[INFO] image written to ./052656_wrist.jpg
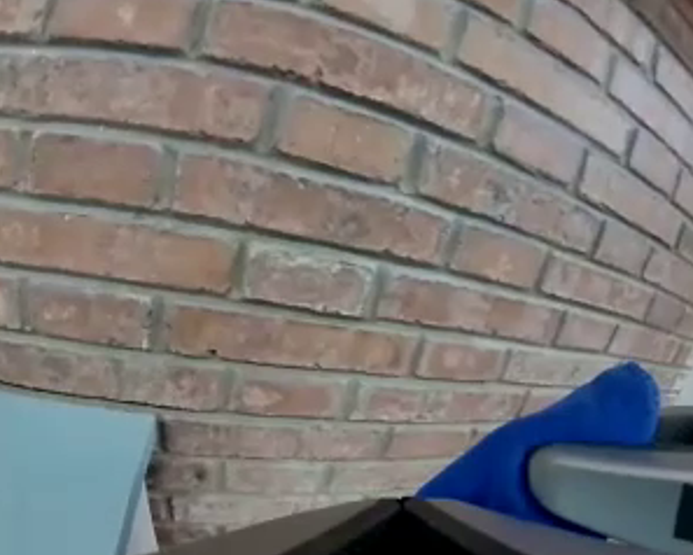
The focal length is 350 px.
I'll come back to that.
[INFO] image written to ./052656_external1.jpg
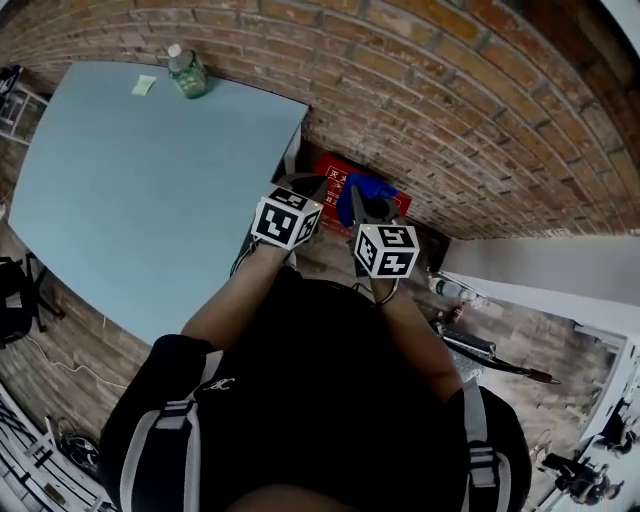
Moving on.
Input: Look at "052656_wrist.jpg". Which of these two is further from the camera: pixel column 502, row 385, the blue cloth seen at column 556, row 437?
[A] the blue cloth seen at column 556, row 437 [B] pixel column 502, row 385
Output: [B]
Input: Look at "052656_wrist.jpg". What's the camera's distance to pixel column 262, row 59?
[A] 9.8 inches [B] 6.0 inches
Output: [A]
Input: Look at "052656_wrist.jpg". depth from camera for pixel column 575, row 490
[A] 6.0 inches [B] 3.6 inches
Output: [B]
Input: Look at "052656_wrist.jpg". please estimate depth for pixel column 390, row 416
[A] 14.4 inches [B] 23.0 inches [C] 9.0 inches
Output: [A]
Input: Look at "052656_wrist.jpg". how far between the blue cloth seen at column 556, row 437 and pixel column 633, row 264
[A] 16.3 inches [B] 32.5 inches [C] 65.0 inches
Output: [A]
